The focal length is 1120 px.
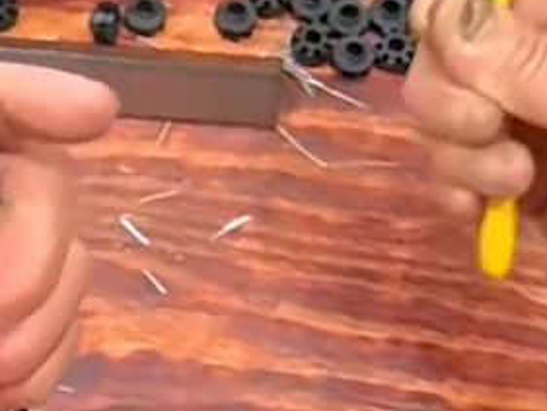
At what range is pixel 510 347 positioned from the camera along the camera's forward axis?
468 mm

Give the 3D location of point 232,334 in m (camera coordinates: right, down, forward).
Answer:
(-0.017, 0.054, 0.465)

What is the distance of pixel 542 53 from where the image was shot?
0.303m

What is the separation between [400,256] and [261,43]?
118mm

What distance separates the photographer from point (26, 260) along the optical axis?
0.245 meters

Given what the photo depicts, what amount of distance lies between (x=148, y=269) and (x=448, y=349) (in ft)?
0.426

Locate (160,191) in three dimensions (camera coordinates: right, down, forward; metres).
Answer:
(-0.049, -0.006, 0.489)

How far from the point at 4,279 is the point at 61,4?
0.306m

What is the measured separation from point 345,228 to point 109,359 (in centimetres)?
11.5

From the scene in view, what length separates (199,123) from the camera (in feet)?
1.644

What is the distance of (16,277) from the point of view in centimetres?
24.5

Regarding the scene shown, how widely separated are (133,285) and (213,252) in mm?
37

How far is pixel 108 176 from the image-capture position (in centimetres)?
48.8

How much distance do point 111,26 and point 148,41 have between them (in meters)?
0.019

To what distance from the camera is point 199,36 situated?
0.522 m

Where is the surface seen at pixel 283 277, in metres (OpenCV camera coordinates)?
(0.004, 0.031, 0.474)

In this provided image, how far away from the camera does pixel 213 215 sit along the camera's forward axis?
487 mm

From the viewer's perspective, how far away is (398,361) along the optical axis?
462mm
